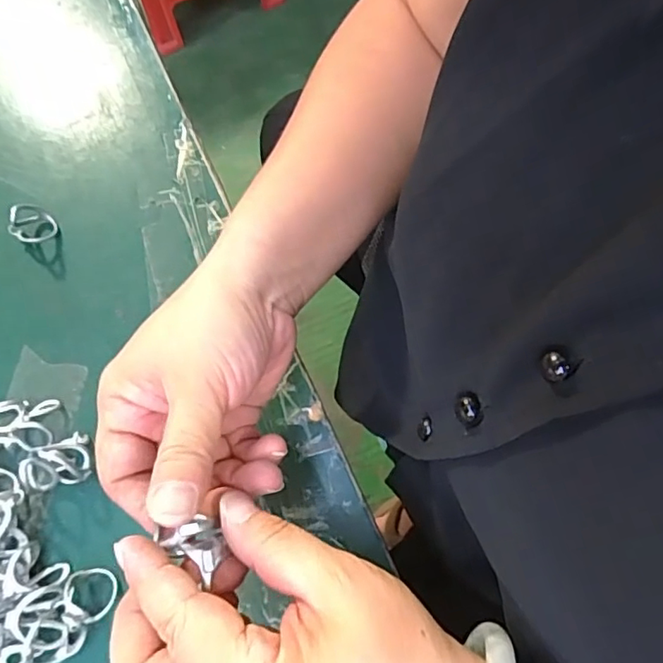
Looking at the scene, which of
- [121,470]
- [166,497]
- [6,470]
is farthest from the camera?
[6,470]

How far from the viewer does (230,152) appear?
4.078ft

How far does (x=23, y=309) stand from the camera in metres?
0.345

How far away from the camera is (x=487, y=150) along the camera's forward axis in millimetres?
185

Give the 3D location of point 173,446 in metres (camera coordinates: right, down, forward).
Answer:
(-0.059, 0.043, 0.214)

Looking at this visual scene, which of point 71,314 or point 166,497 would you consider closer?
point 166,497

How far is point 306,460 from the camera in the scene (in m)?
0.299

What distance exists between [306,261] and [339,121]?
78mm

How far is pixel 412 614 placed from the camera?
19.7 centimetres

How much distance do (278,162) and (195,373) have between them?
11.8cm

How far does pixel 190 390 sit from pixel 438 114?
0.150 metres

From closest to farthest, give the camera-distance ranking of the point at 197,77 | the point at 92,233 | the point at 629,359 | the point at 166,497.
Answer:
the point at 629,359 → the point at 166,497 → the point at 92,233 → the point at 197,77

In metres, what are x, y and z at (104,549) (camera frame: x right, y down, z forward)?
(-0.119, 0.114, 0.303)

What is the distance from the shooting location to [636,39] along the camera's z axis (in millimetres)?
143

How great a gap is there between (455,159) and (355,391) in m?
0.177

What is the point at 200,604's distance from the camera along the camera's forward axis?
18.7cm

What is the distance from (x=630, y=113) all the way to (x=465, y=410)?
11.0 cm

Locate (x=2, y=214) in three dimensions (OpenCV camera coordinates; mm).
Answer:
(-217, -78, 368)

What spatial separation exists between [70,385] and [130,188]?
13.3 centimetres

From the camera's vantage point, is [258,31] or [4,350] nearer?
[4,350]

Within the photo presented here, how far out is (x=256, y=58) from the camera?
1.341 m

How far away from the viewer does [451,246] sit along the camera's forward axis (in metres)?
0.202

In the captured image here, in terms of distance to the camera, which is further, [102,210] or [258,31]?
[258,31]
